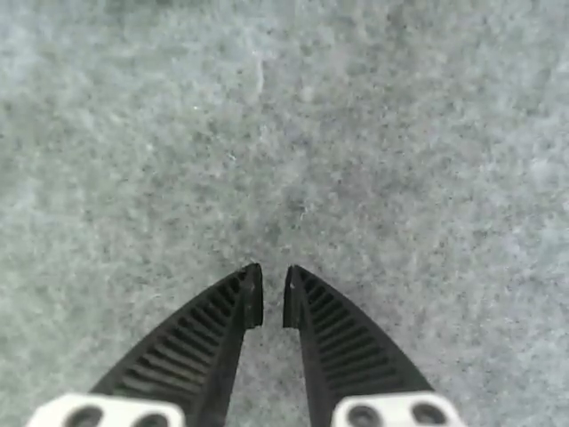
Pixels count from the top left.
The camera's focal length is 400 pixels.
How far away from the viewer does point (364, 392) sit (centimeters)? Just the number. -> 8.2
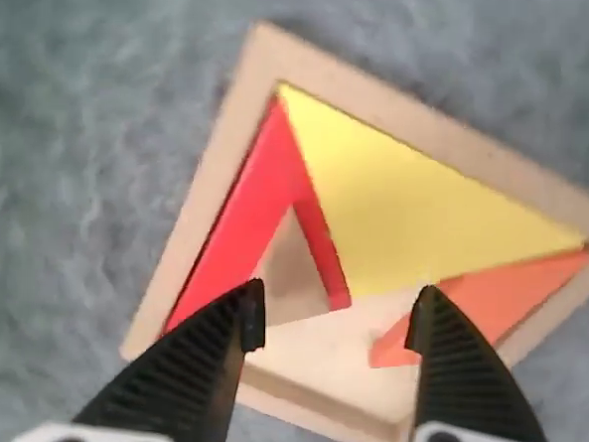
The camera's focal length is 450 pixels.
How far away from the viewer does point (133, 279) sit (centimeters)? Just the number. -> 15.1
